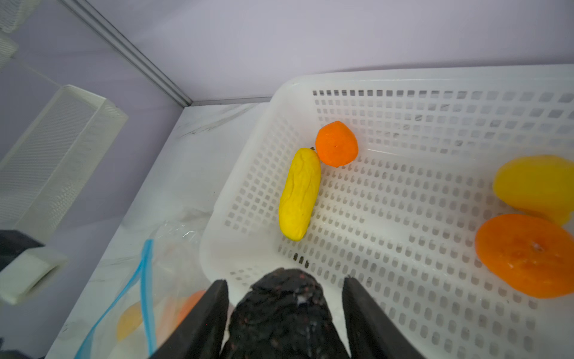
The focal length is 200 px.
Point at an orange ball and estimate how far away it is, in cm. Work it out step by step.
Location: (335, 142)
Edges: (327, 125), (345, 164)
Span in pixels = √((345 − 327)² + (164 − 125)²) = 43 px
Real span ≈ 5.8 cm
Depth = focal length × real span ÷ span in pixels = 200 × 5.8 ÷ 43 = 27.0 cm
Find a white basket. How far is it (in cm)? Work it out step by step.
Location: (439, 125)
Edges: (213, 212), (512, 212)
Span in pixels = 512 − 213 = 299 px
Real span ≈ 32.3 cm
Depth = focal length × real span ÷ span in pixels = 200 × 32.3 ÷ 299 = 21.6 cm
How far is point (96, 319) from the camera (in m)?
0.43
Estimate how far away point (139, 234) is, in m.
0.48
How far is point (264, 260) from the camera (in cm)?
28.7
